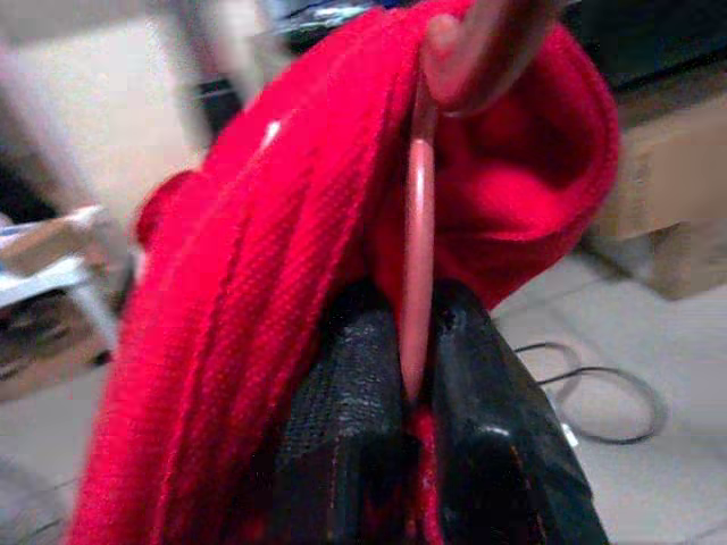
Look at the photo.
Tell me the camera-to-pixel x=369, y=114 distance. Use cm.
6.9
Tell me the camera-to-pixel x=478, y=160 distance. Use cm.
8.7
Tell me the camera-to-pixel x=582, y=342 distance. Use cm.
94.6
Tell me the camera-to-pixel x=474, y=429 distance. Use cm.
5.6
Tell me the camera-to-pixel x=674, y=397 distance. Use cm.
84.5
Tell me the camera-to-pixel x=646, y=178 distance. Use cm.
84.8
